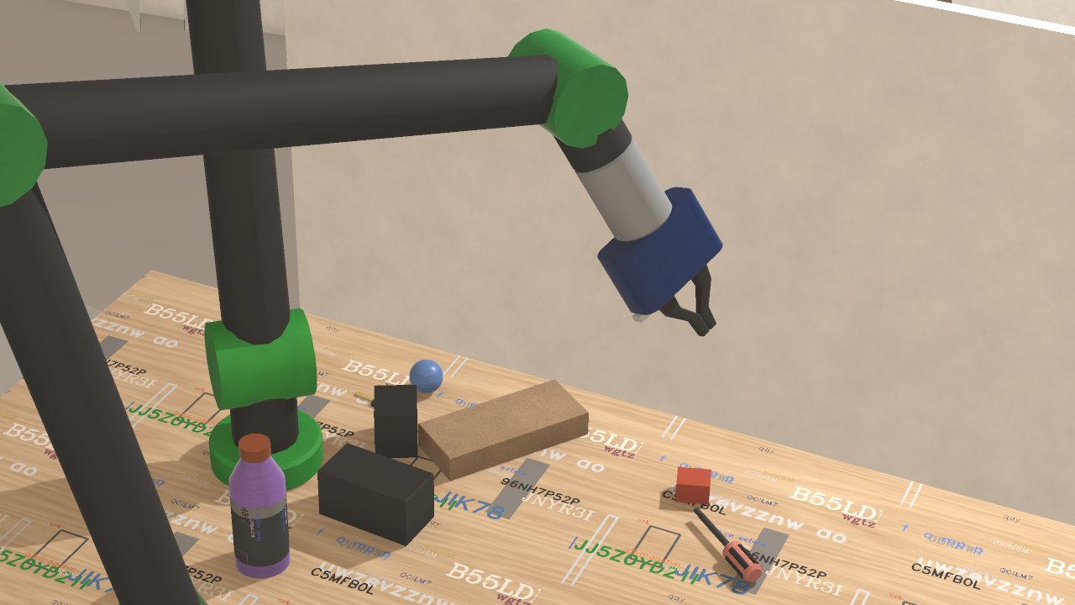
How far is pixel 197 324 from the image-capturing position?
235.5cm

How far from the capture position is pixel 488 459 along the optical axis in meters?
2.128

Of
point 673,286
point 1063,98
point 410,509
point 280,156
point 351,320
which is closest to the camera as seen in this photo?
point 673,286

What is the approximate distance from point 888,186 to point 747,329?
0.292 metres

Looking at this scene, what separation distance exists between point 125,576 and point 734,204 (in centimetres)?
110.8

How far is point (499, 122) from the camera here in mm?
1678

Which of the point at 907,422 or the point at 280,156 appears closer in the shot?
the point at 907,422

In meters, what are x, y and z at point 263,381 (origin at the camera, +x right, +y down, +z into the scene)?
(-0.275, 0.079, 2.027)

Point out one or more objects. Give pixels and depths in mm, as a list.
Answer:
- screwdriver [734, 553]: 1992 mm

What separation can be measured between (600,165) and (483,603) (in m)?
0.467

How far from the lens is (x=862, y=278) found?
8.047 feet

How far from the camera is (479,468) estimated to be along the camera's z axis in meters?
2.128

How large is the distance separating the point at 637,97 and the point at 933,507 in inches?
25.90

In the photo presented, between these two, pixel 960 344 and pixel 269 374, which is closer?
pixel 269 374

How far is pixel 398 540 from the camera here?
202.5 centimetres

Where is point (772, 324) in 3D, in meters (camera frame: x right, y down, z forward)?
(0.295, 0.028, 2.542)

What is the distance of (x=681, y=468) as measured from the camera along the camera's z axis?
2102 millimetres

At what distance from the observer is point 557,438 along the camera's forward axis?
2166 mm
